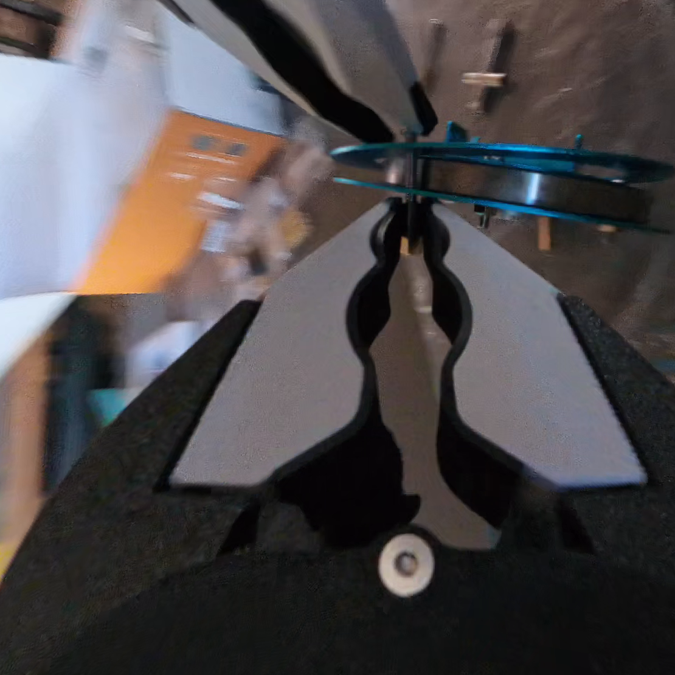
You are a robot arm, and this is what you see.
**From this vantage point, how far off is the spot at pixel <73, 256>?**
558mm

**If I'm looking through this camera, how far away is the spot at pixel <10, 449>?**
1201mm

**Of the spot at pixel <559, 222> and the spot at pixel <250, 666>, which one is farther from the camera?**
The spot at pixel <559, 222>

**Which of the two, the spot at pixel <59, 295> or the spot at pixel <562, 271>, is further from the camera?**
The spot at pixel <59, 295>

**what depth is the spot at pixel <582, 615> at**
50mm

**Q: distance between the spot at pixel <10, 449> and the spot at pixel <582, 615>?**
1345mm

**What is the direct line distance between the spot at pixel <59, 295> and the spot at pixel <559, 222>?**
510mm

**what's the real distance the spot at pixel <73, 256> to the spot at pixel <562, 271>**
514mm

